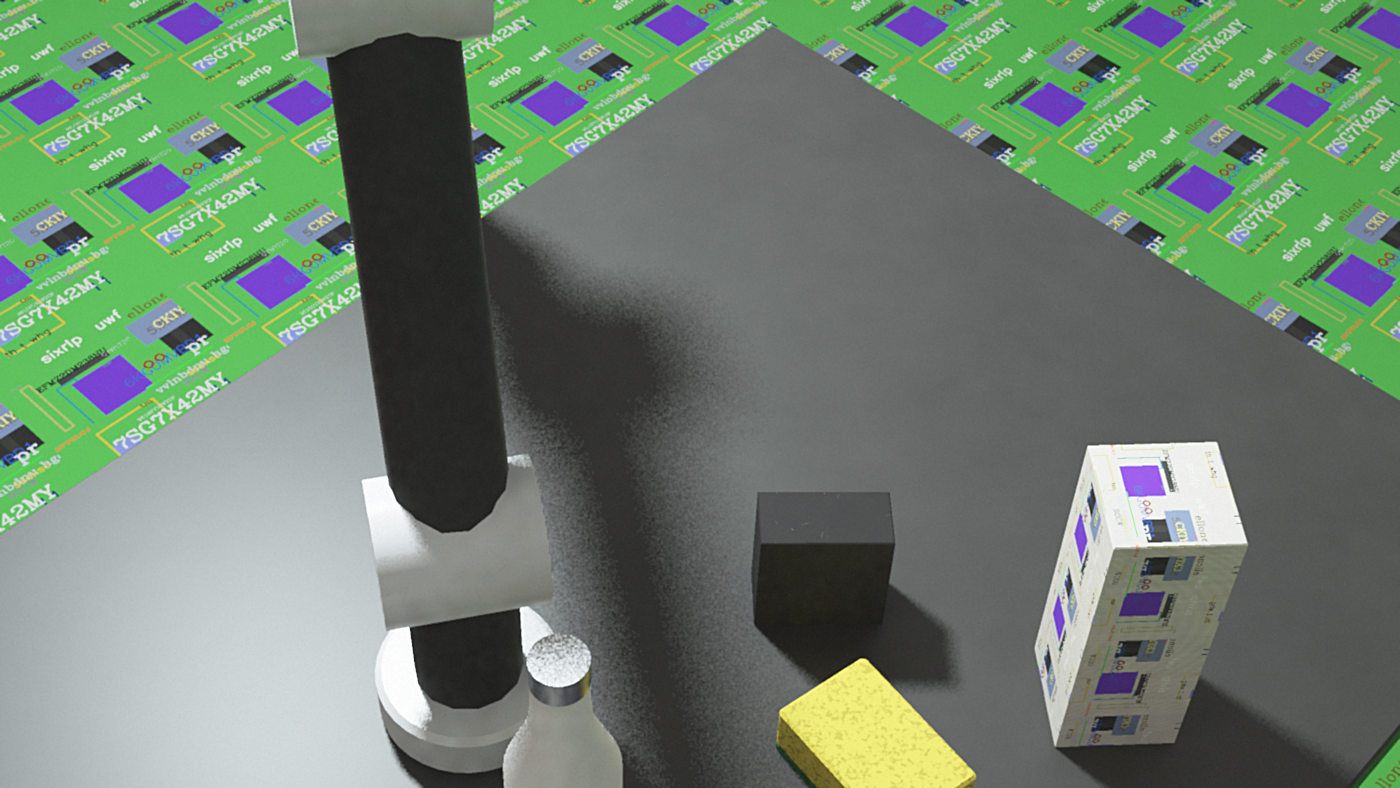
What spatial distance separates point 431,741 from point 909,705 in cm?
27.4

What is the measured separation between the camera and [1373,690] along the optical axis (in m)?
1.239

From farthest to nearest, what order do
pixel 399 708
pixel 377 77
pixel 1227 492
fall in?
1. pixel 399 708
2. pixel 1227 492
3. pixel 377 77

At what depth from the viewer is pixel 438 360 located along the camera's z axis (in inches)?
39.92

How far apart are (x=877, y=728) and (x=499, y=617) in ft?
0.742

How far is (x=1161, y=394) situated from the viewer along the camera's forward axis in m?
1.396

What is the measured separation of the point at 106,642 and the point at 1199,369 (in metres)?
0.745

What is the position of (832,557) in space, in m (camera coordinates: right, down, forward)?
(0.078, 0.097, 1.208)

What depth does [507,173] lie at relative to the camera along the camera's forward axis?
9.529 ft

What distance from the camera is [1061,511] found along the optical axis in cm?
132.5

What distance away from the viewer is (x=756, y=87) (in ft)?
5.252

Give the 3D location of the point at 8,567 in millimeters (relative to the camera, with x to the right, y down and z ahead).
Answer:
(-430, 108, 1270)

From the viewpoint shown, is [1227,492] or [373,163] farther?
[1227,492]

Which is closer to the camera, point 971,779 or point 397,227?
point 397,227

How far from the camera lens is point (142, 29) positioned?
3.096m

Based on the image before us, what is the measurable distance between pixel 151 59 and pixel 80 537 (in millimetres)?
1907

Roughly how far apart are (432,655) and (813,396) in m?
0.365

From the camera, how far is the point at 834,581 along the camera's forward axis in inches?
48.24

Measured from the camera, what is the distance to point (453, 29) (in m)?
0.936

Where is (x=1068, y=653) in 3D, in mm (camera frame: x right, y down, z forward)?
(210, 148, 1165)

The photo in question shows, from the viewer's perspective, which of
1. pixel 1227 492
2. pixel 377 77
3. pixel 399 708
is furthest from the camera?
pixel 399 708

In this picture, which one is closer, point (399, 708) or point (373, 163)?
point (373, 163)

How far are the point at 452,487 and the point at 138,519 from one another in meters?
0.339
